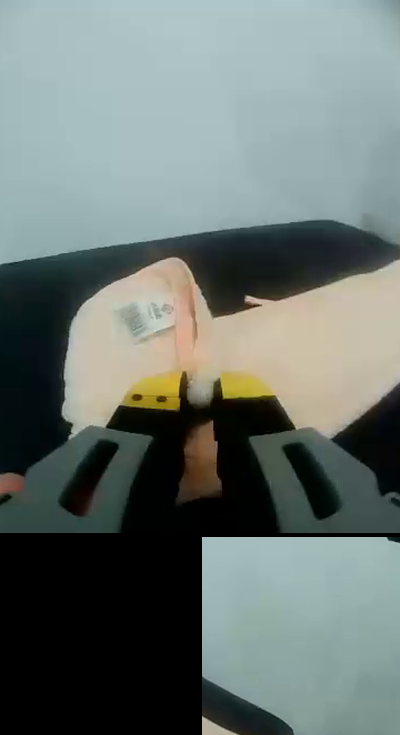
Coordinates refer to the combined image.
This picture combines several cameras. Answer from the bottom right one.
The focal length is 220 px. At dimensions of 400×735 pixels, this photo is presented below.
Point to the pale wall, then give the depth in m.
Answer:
(292, 581), 0.784 m

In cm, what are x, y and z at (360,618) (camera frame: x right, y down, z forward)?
(23.2, -6.5, 80.1)

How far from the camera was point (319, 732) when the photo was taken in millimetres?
744

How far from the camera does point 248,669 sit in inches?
28.94

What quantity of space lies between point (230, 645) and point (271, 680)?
0.191 meters

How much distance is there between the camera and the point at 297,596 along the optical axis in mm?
781

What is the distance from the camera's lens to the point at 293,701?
745 millimetres

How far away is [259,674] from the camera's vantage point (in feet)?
2.423

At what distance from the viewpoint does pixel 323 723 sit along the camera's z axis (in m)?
0.750

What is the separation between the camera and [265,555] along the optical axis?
0.782 meters

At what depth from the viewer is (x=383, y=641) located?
80.0 centimetres

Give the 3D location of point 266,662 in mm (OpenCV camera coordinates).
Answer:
(-119, 90, 746)

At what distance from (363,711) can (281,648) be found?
400mm

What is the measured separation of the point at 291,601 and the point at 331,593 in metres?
0.156

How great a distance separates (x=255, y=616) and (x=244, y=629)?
2.45 inches
